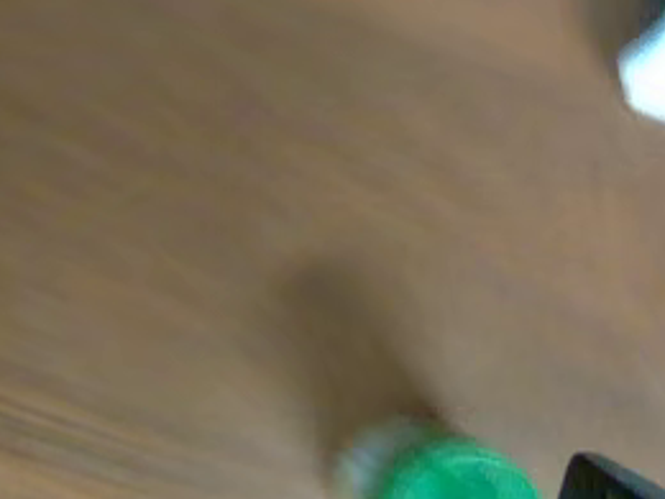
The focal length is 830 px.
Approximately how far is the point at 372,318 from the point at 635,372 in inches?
5.29

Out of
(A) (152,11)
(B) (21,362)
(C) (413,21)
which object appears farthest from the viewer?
(C) (413,21)

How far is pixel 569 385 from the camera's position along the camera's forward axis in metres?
0.45

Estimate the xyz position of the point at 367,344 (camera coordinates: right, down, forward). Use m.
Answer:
(0.015, 0.047, 0.429)

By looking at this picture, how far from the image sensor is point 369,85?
439 mm

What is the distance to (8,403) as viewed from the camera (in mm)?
389

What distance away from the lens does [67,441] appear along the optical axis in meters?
0.39

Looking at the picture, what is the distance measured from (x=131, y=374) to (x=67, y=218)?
8.4cm

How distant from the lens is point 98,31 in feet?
1.34

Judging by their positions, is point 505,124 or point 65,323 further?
point 505,124

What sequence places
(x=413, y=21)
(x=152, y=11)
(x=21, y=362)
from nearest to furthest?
(x=21, y=362) → (x=152, y=11) → (x=413, y=21)

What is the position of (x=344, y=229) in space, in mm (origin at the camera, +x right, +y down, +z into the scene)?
(4, -11, 431)

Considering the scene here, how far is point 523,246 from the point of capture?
450 mm

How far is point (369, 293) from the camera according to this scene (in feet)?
1.41

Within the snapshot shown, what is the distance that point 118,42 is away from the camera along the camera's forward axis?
41.2cm

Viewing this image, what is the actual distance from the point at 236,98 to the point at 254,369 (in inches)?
5.41

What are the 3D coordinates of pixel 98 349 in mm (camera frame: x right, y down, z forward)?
(-116, 50, 400)

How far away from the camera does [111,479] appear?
1.304 ft

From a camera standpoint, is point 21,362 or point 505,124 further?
point 505,124

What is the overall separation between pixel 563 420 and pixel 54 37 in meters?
0.32

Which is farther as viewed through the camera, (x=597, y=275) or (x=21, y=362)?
(x=597, y=275)

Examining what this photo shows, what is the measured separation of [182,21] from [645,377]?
0.965 feet

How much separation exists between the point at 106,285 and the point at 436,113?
7.49 inches
